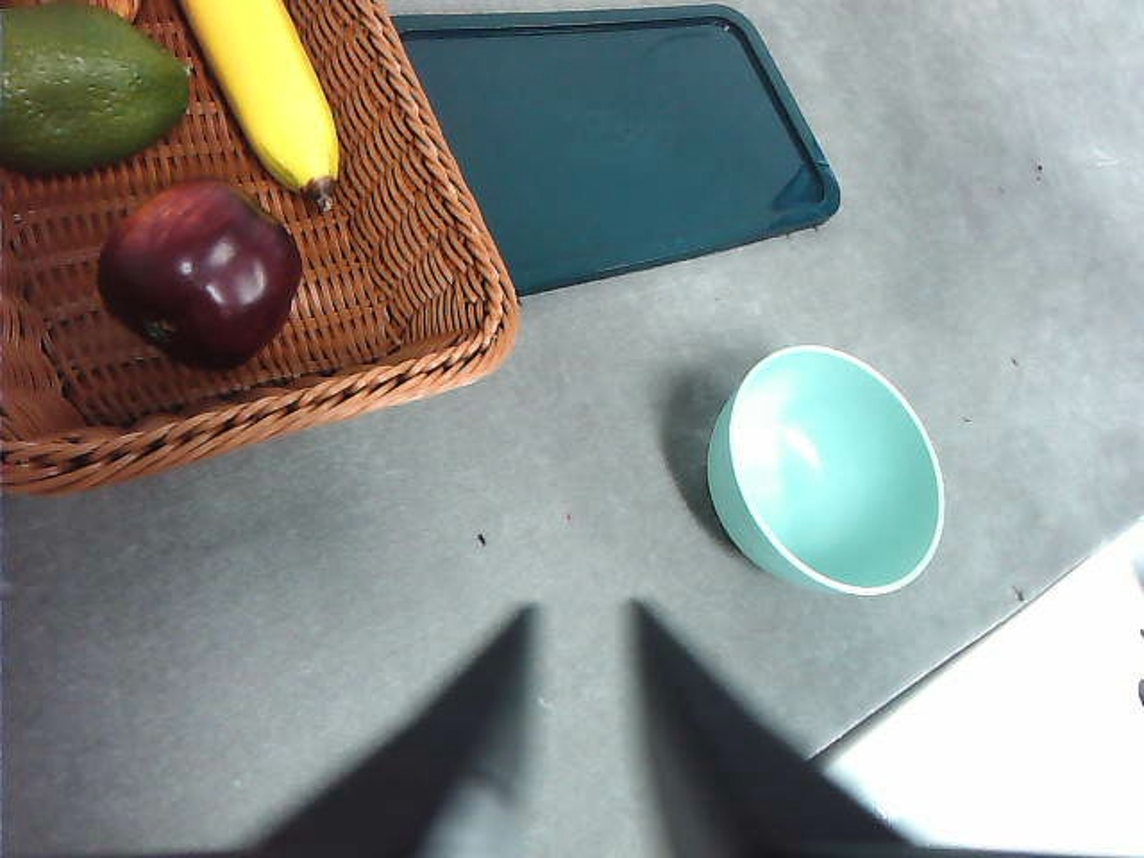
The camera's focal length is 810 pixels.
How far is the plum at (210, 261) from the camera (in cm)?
28.4
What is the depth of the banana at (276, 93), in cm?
32.6
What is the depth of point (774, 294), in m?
0.48
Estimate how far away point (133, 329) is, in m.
0.29
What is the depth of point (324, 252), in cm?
35.7
